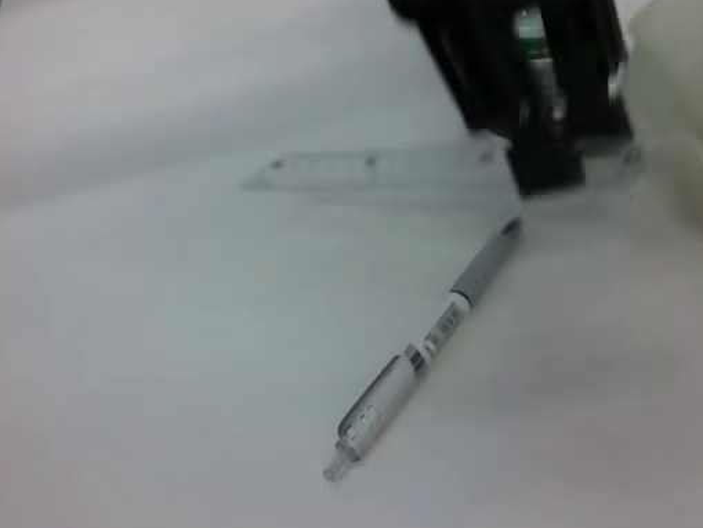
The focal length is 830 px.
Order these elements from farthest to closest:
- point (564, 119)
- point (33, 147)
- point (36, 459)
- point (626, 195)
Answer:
point (33, 147) → point (626, 195) → point (36, 459) → point (564, 119)

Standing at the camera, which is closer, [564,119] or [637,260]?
[564,119]

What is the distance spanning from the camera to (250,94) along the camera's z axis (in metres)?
0.511

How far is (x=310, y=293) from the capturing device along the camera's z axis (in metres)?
0.381

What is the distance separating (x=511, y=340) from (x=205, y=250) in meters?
0.162

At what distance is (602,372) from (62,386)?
0.229m

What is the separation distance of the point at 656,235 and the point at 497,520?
152mm

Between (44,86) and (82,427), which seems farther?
(44,86)

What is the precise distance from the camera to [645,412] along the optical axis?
1.013 ft

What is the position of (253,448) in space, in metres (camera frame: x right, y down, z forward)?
(-0.038, 0.072, 0.328)

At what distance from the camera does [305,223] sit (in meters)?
0.417

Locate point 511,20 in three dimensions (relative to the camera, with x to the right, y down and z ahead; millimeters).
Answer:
(49, -75, 260)

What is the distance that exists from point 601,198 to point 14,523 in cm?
28.6

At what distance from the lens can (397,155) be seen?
1.449 feet

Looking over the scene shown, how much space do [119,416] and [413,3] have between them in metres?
0.207

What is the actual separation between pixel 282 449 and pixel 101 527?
73mm

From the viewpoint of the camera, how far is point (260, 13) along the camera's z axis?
582 millimetres

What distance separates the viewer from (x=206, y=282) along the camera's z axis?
400 millimetres

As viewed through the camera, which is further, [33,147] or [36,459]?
[33,147]

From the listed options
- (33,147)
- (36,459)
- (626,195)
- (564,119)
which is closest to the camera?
(564,119)

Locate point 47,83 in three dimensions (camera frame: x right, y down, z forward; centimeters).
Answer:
(-20.8, -12.3, 57.0)

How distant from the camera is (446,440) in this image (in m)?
0.315

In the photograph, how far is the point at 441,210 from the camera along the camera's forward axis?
1.330ft
